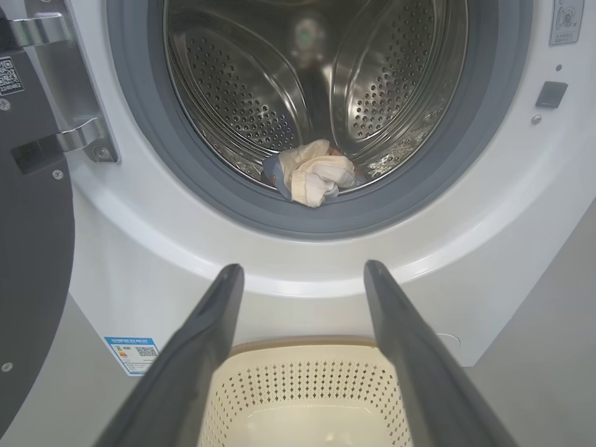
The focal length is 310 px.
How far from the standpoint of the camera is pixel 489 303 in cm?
39.0

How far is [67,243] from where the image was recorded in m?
0.25

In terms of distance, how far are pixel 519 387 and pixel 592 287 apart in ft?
1.21

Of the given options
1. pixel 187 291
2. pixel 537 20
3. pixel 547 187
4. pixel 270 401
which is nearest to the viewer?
pixel 537 20

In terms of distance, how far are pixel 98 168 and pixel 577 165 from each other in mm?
440

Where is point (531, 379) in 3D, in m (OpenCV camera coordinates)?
(0.392, 0.263, 0.486)

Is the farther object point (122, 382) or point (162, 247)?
point (122, 382)

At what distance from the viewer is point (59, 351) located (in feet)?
1.77

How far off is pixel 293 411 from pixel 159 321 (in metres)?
0.25

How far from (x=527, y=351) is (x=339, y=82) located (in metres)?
0.59

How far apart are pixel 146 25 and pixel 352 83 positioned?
0.39 m

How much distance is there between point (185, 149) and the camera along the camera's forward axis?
0.27m

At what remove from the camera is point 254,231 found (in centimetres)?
33.0

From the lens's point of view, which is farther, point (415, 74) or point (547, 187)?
point (415, 74)

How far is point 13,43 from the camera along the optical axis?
181mm

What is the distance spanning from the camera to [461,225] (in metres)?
0.33

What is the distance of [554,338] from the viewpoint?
54.2cm

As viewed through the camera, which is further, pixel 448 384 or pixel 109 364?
pixel 109 364

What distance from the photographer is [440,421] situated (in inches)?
2.21

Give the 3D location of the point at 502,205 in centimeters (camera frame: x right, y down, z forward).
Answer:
(21.2, -1.8, 30.2)

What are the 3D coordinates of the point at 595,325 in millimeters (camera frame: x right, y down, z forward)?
(595, 206, 561)

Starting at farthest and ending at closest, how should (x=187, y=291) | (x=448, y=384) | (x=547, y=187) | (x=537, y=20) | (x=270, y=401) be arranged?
(x=270, y=401), (x=187, y=291), (x=547, y=187), (x=537, y=20), (x=448, y=384)

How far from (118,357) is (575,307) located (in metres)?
0.86
